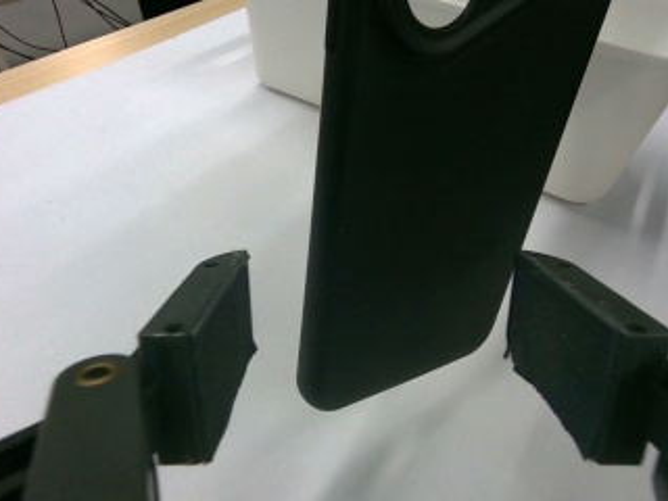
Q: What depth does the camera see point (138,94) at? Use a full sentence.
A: The estimated depth of point (138,94) from the camera is 13.5 inches.
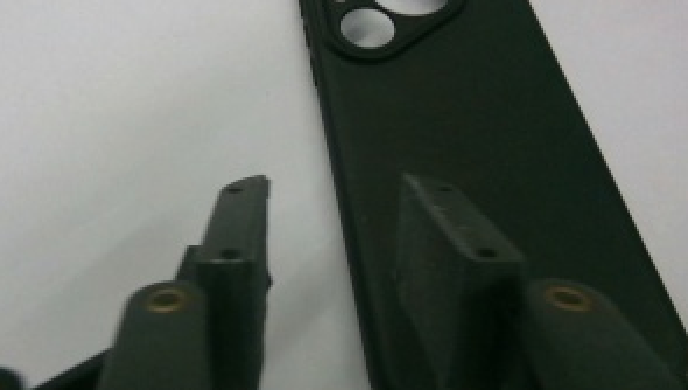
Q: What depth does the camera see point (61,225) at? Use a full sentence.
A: The estimated depth of point (61,225) from the camera is 5.4 inches.
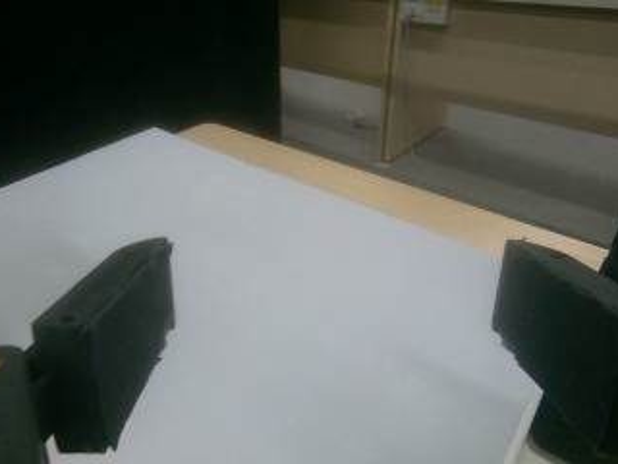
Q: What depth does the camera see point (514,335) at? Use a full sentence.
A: The estimated depth of point (514,335) from the camera is 3.7 inches.
